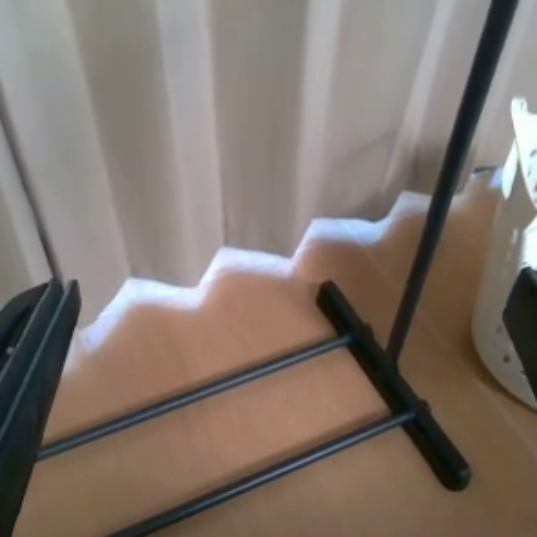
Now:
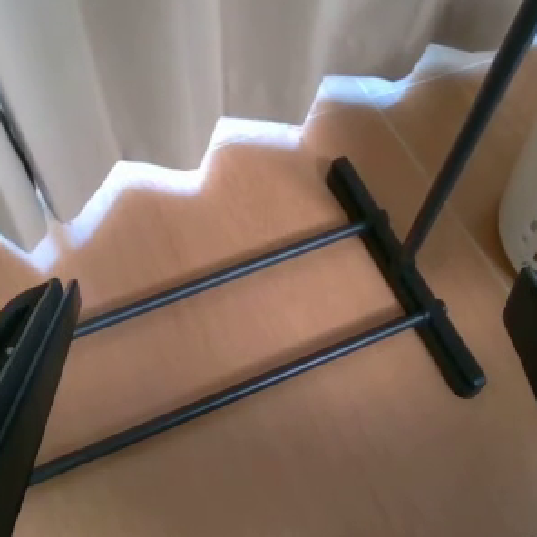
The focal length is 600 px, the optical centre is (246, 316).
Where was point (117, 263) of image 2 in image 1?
[129, 376]
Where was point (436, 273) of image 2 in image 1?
[418, 376]
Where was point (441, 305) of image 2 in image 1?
[425, 405]
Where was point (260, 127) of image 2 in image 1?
[256, 258]
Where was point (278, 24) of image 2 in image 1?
[267, 173]
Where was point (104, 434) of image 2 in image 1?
[114, 530]
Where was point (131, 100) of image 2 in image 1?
[145, 235]
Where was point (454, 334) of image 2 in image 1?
[438, 430]
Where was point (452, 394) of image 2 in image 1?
[442, 487]
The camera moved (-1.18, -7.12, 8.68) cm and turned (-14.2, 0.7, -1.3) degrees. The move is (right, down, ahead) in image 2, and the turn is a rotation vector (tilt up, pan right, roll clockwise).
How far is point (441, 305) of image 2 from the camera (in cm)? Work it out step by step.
Match in image 1: (425, 405)
Lens distortion: small
With the camera's turn undone = (425, 405) rotated by (14.2, -0.7, 1.3) degrees = (416, 259)
Parallax in y = 259 - 305 = -46 px
Pixels from centre = 259 - 316 = -57 px
Depth = (focal length · move down - pixels from centre · move ahead) / parallax = (600 · (-7.12) - (-57) · 8.68) / (-46) = (-4272 - (-494.76)) / (-46) = -3777.24 / (-46) = 82.1 cm
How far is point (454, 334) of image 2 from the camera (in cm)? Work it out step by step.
Match in image 1: (438, 430)
Lens distortion: small
With the camera's turn undone = (438, 430) rotated by (14.2, -0.7, 1.3) degrees = (426, 284)
Parallax in y = 284 - 334 = -50 px
Pixels from centre = 284 - 316 = -32 px
Depth = (focal length · move down - pixels from centre · move ahead) / parallax = (600 · (-7.12) - (-32) · 8.68) / (-50) = (-4272 - (-277.76)) / (-50) = -3994.24 / (-50) = 79.9 cm
